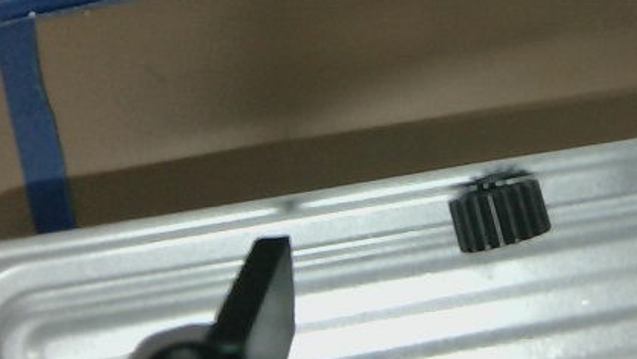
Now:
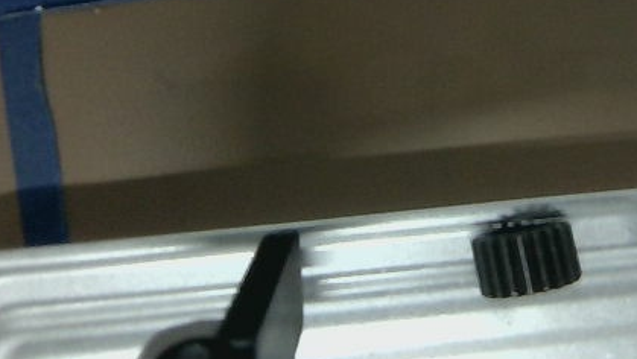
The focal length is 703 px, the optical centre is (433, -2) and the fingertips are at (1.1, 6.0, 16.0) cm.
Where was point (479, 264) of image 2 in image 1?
[456, 224]
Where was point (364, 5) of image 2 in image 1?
out of view
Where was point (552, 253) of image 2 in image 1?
[521, 208]
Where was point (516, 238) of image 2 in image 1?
[486, 196]
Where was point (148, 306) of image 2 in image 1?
[155, 283]
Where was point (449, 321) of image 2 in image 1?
[434, 279]
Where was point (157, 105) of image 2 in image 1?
[150, 97]
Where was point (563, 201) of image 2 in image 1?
[533, 160]
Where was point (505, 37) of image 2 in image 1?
[470, 12]
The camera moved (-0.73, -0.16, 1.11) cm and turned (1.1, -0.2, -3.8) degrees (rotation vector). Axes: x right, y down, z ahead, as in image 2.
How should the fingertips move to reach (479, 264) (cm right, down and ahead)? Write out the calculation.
Match in image 1: (456, 224)
Lens distortion: small
Without the rotation = (456, 224) rotated by (-1.1, 0.2, 3.8) degrees = (443, 240)
Disparity in x = 443 - 479 = -36 px
Pixels from centre = 443 - 433 = 10 px
Depth = (focal length * move right - pixels from centre * move ahead) / disparity = (703 * (-0.73) - 10 * 1.11) / (-36) = (-513.19 - 11.1) / (-36) = -524.29 / (-36) = 14.6 cm
Right of the camera = (x - centre x) * depth / focal length = (479 - 433) * 14.6 / 703 = 1.0 cm
Down from the camera = (y - centre y) * depth / focal length = (264 - (-2)) * 14.6 / 703 = 5.5 cm
Offset = (right, down, depth) - fingertips = (1.0, 5.5, 14.6) - (1.1, 6.0, 16.0) = (-0.1, -0.5, -1.4) cm
Between the fingers? yes
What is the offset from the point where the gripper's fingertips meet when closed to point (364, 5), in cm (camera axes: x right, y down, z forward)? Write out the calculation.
Match in image 1: out of view, so can't triangulate
Depth ≈ 16.1 cm
Right of the camera = (x - centre x) * depth / focal length = (364 - 433) * 16.1 / 703 = -1.6 cm
Down from the camera = (y - centre y) * depth / focal length = (5 - (-2)) * 16.1 / 703 = 0.2 cm
Offset = (right, down, depth) - fingertips = (-1.6, 0.2, 16.1) - (1.1, 6.0, 16.0) = (-2.7, -5.8, 0.1) cm
Between the fingers? no
